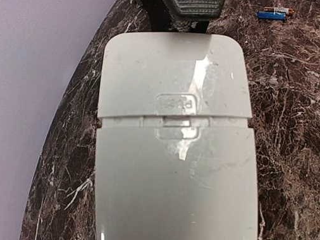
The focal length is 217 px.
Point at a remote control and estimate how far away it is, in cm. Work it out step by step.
Location: (175, 188)
Opposite edges: (95, 167), (255, 167)
Span in pixels = 255 - 95 = 160 px
True span: about 5.3 cm
Distance = focal length * true span / span in pixels = 217 * 5.3 / 160 = 7.2 cm
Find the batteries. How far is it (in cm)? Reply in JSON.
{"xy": [273, 14], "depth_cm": 24.1}
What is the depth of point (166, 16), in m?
0.092
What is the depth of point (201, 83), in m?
0.073
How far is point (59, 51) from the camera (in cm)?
47.0
